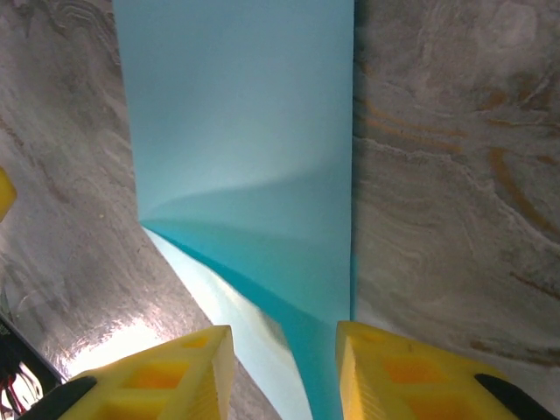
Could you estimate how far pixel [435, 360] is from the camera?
The camera is 7 centimeters from pixel [435, 360].

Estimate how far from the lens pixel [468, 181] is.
Close to 8 centimeters.

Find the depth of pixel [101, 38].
Approximately 14 centimeters.

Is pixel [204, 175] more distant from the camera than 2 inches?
yes

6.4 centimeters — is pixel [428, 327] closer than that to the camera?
no

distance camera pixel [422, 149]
Its depth is about 8 centimeters.

